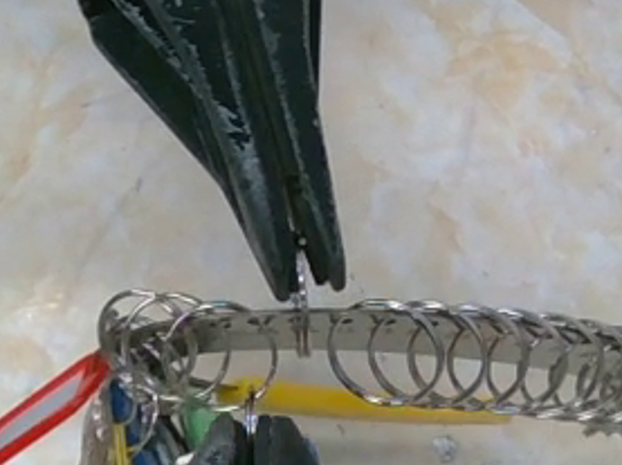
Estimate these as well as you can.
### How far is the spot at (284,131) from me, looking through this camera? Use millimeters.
Its depth is about 147mm.

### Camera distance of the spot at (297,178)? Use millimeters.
Estimated at 149mm.

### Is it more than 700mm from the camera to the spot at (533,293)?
nope

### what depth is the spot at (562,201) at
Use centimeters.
The camera is 32.8cm from the spot at (562,201).

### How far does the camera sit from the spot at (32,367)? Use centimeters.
28.4cm.

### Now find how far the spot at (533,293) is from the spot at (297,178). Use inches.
My estimate is 7.1in.

